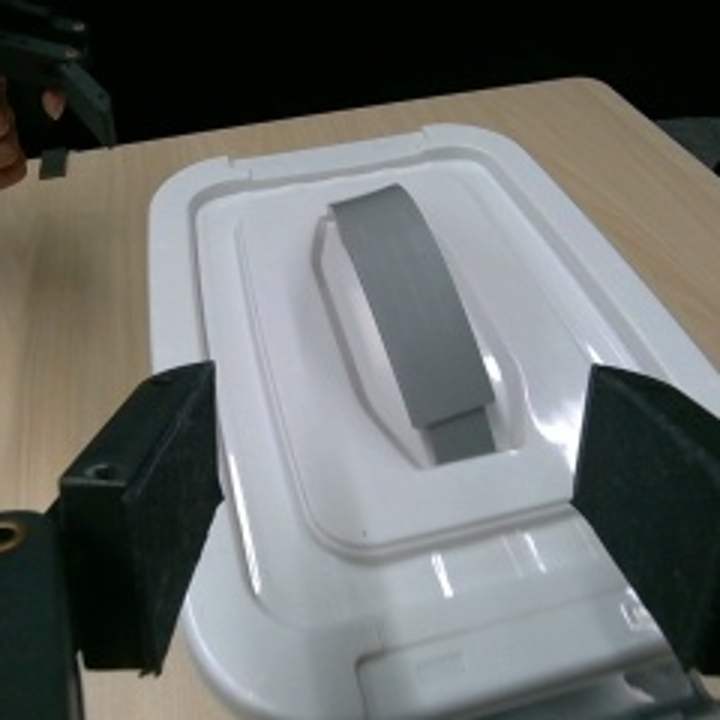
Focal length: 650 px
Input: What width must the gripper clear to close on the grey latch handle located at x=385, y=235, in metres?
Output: Approximately 0.023 m.
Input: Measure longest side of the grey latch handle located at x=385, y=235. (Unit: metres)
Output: Approximately 0.084 m.
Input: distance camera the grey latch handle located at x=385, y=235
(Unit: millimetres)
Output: Approximately 189 mm.
